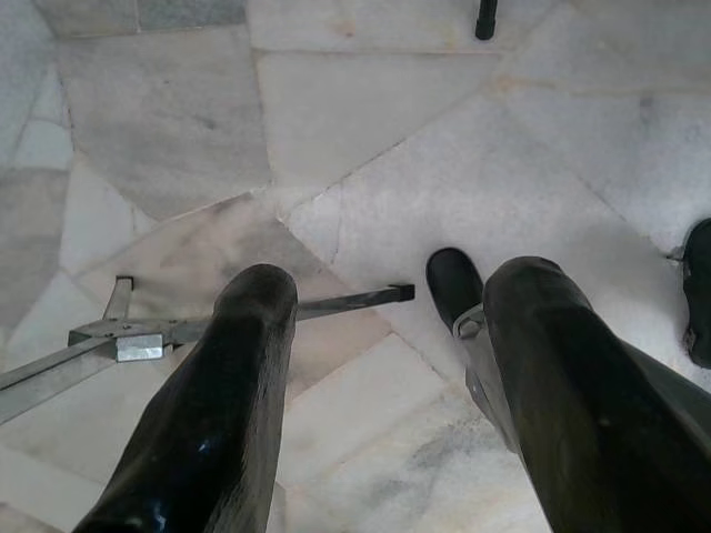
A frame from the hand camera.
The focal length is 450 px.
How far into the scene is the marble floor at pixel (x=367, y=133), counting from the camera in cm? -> 61.3 cm
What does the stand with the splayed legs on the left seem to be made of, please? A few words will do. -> Grey metal, with dark tips
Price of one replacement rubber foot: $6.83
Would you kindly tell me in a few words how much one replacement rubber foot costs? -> It costs $6.83
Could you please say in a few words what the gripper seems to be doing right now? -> Hovering open, not holding anything
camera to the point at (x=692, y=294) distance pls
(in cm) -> 56.9 cm
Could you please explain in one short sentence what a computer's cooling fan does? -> It moves air through the computer to keep its parts from overheating.
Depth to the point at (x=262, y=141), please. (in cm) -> 63.4 cm
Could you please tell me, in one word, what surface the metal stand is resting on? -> Floor
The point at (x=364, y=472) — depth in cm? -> 66.7 cm
